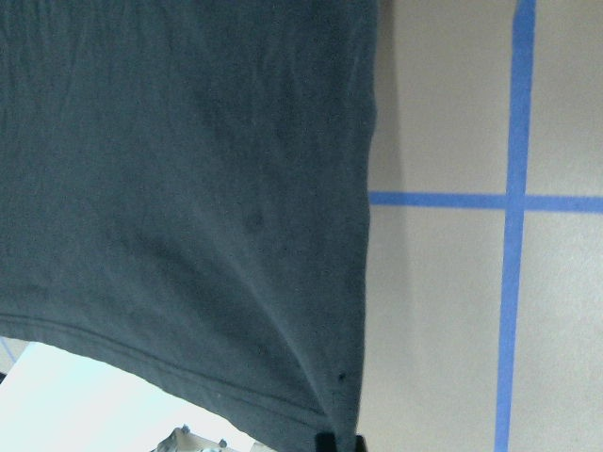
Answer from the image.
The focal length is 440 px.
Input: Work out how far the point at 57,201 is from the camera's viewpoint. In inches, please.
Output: 14.4 in
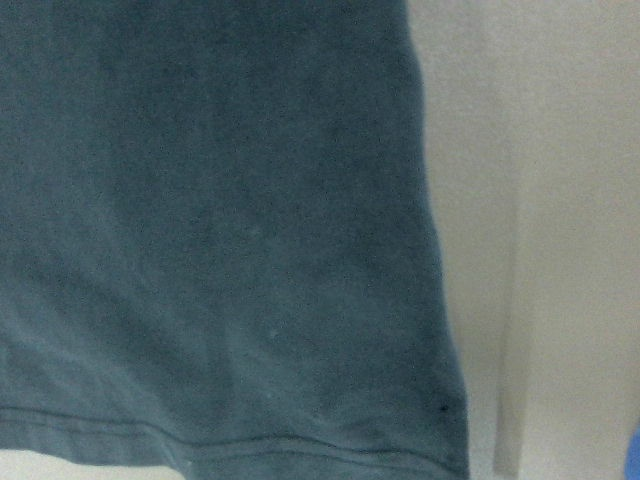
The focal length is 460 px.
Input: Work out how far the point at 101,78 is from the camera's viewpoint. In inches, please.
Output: 5.7 in
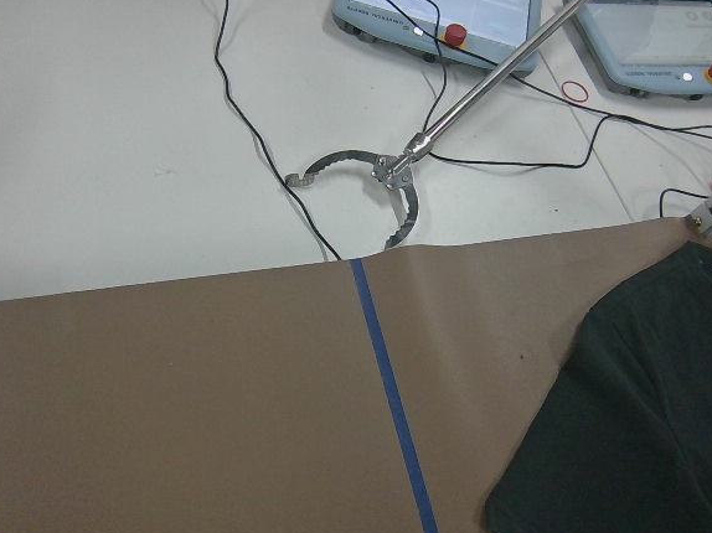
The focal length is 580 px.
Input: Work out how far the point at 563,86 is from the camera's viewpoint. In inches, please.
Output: 33.3 in
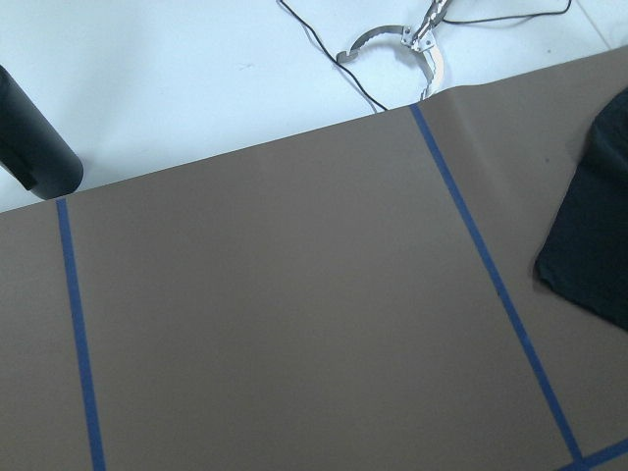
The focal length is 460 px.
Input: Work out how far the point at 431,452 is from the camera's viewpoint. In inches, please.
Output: 16.0 in
